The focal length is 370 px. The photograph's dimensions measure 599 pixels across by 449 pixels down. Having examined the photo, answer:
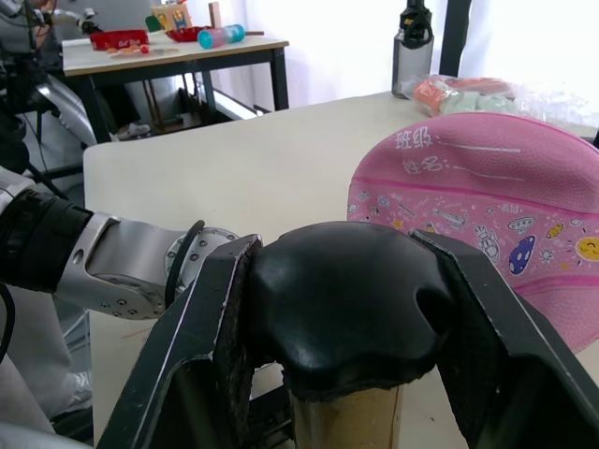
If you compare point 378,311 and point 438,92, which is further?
point 438,92

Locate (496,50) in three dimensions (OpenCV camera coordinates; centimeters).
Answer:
(46.3, -40.2, 84.1)

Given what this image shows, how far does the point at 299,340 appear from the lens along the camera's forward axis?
0.203 feet

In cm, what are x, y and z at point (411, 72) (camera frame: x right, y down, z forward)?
(24.6, -32.7, 79.2)

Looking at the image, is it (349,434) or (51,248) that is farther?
(51,248)

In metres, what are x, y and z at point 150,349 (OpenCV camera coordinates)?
(-0.025, 0.022, 0.061)

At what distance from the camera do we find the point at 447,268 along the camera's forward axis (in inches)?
2.93

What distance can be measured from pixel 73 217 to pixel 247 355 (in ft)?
0.700

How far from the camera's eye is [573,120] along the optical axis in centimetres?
59.8

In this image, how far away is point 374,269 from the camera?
0.068m

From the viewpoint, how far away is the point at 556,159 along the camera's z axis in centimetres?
19.5

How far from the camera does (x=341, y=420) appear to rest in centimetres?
7.6

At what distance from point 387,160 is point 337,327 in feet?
0.785

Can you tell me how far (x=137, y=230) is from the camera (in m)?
0.253

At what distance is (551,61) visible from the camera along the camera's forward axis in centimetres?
74.7

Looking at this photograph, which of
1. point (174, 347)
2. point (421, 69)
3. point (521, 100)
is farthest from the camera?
point (421, 69)

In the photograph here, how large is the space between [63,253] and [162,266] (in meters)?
0.060

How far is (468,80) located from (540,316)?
0.752 meters

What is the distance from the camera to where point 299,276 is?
68 millimetres

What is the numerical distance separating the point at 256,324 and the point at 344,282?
0.018 m

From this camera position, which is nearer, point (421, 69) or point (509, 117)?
point (509, 117)

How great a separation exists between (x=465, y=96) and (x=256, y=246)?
2.140ft

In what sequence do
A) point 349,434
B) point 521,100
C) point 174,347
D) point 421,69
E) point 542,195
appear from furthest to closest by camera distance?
1. point 421,69
2. point 521,100
3. point 542,195
4. point 349,434
5. point 174,347
